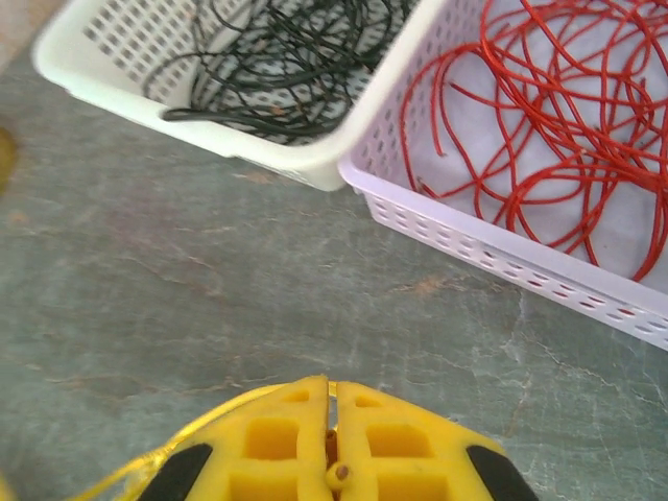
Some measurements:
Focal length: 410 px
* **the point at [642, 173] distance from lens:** 10 inches.
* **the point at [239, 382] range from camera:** 11 inches.
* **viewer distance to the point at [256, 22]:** 15 inches.
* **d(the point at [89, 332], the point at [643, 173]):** 16 inches.
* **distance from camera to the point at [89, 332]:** 12 inches.
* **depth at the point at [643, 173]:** 10 inches.
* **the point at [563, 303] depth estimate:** 10 inches.
